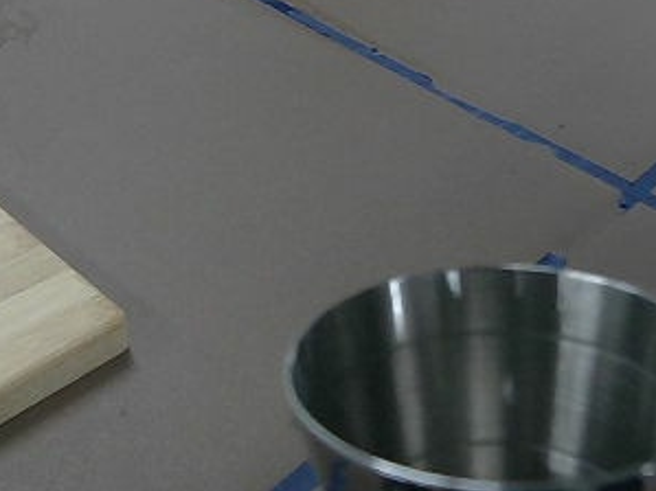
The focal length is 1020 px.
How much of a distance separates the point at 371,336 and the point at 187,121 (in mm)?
394

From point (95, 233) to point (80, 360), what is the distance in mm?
83

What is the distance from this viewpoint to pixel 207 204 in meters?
0.46

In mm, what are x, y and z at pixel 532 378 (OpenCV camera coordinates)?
(27, 18, 137)

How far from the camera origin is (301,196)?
0.47m

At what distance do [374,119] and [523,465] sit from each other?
398 millimetres

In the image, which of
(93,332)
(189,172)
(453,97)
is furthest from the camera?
(453,97)

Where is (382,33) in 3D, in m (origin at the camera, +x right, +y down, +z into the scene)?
(0.032, -0.126, 0.599)

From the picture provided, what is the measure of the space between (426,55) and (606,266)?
0.19 m

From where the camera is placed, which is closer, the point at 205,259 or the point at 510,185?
the point at 205,259

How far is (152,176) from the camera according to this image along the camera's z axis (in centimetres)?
47.6

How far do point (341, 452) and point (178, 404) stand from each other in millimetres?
282

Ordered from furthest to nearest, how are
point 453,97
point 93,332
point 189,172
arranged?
point 453,97 > point 189,172 > point 93,332

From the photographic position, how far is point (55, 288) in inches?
15.37

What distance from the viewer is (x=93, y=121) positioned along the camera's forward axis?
50.6cm

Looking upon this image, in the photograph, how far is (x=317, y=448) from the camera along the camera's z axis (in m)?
0.11

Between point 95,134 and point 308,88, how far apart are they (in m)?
0.12

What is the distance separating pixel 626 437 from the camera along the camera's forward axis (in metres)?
0.13

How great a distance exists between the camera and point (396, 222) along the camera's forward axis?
1.519 feet

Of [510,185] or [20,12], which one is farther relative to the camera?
[20,12]

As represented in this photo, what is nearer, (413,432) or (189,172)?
(413,432)

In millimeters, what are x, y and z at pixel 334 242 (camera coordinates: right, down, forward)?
(3, -2, 449)

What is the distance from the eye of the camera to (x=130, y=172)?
477mm
